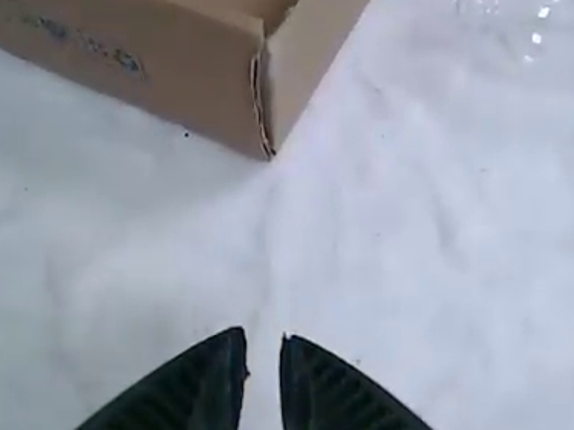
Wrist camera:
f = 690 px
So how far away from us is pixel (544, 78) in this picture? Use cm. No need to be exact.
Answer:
22 cm
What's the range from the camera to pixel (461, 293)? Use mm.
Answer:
184 mm
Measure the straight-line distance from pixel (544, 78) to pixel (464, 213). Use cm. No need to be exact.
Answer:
6 cm
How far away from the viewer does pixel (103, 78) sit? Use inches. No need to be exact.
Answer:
8 in
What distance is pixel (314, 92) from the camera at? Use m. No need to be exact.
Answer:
0.21 m
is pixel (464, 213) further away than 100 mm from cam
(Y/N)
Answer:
Y
